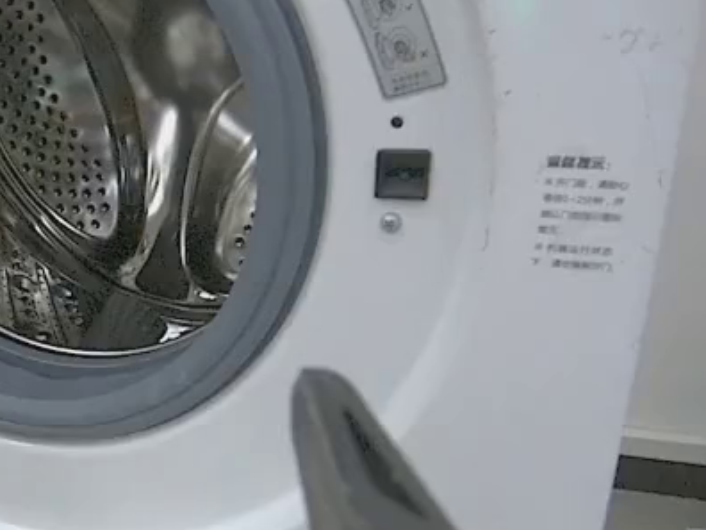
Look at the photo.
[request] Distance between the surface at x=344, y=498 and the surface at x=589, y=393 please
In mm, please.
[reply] 329 millimetres
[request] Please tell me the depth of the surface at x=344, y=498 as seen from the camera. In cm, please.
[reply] 9.1 centimetres
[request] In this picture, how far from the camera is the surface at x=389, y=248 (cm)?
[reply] 41.3 centimetres
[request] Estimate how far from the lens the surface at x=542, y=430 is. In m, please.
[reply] 0.414 metres
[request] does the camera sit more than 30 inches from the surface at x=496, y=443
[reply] no
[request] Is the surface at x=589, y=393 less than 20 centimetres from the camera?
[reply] no
